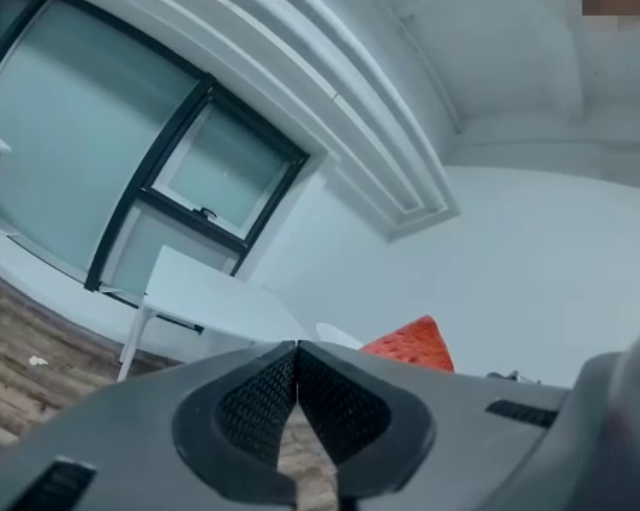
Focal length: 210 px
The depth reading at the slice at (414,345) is 0.14 m.
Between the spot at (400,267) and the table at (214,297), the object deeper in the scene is the spot at (400,267).
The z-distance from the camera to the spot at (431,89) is 1.57 m.
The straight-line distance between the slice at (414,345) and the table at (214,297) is 0.86 m.
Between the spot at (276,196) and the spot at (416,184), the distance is 1.07 m.
